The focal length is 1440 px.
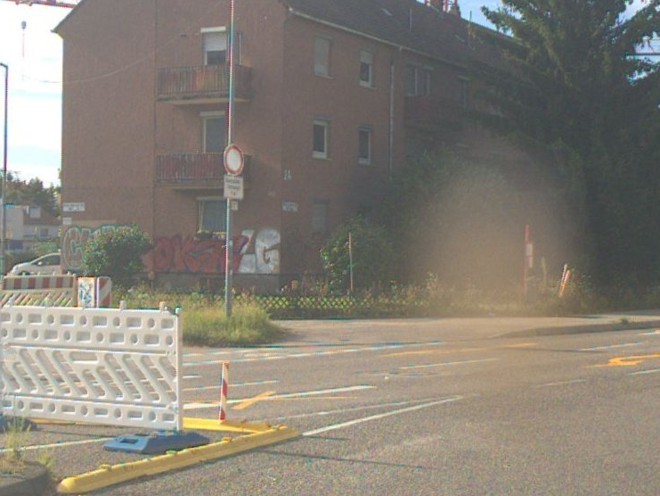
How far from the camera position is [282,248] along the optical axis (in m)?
48.3

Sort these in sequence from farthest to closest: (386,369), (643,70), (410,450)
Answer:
(643,70)
(386,369)
(410,450)

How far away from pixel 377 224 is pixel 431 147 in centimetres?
596

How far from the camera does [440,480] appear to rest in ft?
33.2

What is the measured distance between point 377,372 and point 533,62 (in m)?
35.2

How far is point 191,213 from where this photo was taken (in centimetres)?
4984

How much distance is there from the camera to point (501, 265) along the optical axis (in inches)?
1961

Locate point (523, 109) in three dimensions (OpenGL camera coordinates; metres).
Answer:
(7.17, 4.91, -53.39)

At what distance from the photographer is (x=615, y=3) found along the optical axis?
54.4 metres

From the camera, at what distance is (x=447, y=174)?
165 ft

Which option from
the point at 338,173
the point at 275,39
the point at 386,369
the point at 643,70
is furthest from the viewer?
the point at 643,70

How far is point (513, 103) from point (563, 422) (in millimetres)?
40040

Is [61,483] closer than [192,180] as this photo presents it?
Yes

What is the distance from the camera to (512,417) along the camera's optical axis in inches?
570

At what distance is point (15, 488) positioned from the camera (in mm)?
8629

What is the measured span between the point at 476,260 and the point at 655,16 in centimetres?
1114

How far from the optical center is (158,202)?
5061 centimetres

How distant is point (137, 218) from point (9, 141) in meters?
7.87

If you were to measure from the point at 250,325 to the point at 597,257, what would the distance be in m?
27.7

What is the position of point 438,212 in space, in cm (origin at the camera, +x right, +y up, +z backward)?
(372, 116, -4935)

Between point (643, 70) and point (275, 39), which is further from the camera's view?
point (643, 70)

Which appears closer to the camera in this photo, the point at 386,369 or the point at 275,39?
the point at 386,369

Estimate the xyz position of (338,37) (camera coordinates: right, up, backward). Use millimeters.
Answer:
(335, 7200, -51613)
